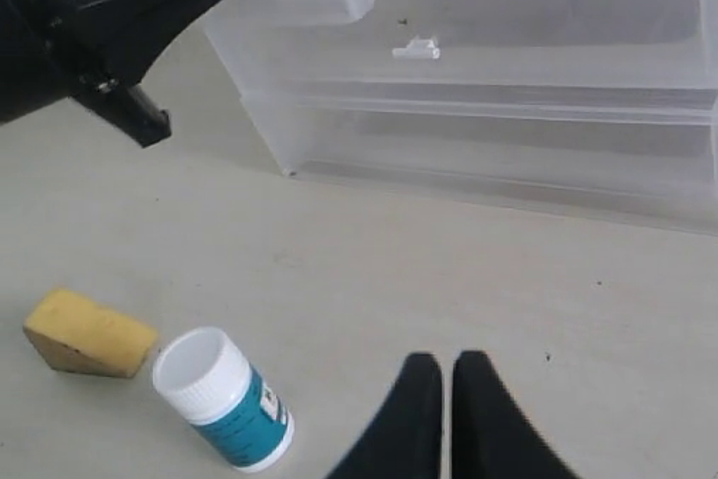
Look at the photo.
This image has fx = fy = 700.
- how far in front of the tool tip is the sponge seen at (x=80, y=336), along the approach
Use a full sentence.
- For the fingertips to be even with the sponge seen at (x=80, y=336), the arm must advance 274 millimetres.
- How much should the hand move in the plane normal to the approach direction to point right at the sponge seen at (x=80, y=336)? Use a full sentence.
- The in-plane displacement from the gripper axis to the sponge seen at (x=80, y=336) amounts to 220 millimetres left and 144 millimetres down.
